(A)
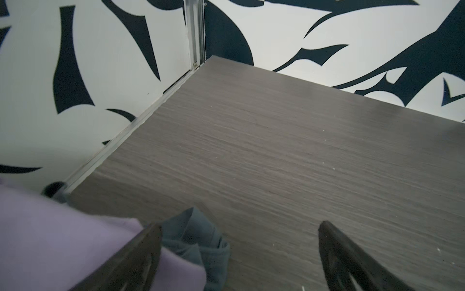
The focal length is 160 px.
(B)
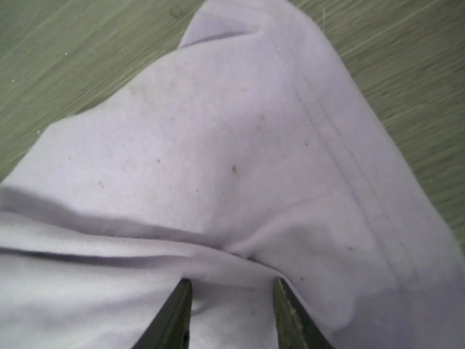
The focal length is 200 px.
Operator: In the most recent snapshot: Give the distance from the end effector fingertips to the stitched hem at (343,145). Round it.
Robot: 8 centimeters.
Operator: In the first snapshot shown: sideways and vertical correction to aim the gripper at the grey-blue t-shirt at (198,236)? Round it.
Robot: Left by 3 centimeters, then down by 5 centimeters.
